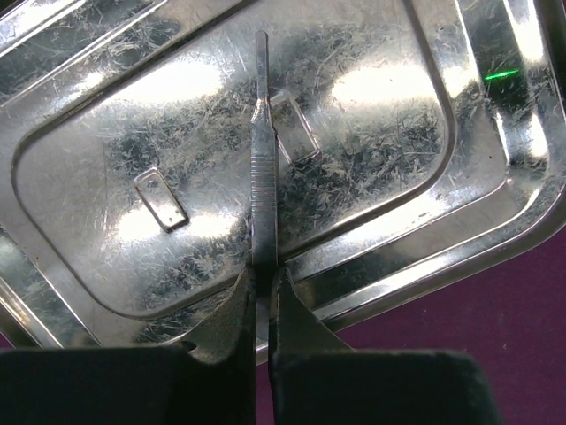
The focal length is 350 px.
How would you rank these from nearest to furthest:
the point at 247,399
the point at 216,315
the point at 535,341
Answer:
the point at 247,399
the point at 216,315
the point at 535,341

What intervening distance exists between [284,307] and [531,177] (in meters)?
0.11

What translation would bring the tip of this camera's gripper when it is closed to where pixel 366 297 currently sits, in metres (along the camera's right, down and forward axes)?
(0.042, 0.011, 0.001)

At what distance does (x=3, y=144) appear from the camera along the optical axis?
0.14 m

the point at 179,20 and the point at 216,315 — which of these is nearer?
the point at 216,315

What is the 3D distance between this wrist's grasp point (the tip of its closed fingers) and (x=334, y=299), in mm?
31

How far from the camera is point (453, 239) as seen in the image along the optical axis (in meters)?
0.14

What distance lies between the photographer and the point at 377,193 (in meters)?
0.14

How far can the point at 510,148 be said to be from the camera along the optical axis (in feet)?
0.43

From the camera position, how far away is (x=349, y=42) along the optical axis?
0.12 m

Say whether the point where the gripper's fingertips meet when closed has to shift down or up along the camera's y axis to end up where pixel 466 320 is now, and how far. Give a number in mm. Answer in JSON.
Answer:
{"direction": "down", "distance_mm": 23}

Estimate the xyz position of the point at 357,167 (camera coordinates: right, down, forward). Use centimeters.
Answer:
(2.7, -1.9, 13.5)

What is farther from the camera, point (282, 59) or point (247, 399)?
point (282, 59)

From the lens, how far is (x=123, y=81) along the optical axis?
12.9 cm

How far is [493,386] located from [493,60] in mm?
145

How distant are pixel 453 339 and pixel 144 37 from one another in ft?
0.59

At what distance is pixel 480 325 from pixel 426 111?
99mm

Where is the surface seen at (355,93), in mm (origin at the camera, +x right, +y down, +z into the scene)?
(24, -45, 127)

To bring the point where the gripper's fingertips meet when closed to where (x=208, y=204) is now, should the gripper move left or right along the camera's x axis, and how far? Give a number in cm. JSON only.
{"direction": "left", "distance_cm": 2.5}

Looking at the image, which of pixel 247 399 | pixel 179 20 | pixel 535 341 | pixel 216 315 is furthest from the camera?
pixel 535 341

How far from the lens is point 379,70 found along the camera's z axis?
0.12 m

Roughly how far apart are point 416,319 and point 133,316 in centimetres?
12.9

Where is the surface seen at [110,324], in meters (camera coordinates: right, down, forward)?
(-0.084, 0.051, 0.160)

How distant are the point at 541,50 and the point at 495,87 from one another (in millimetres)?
18

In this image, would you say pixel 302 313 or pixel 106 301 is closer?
pixel 302 313

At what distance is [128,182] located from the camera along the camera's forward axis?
0.460ft

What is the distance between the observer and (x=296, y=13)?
0.393 feet
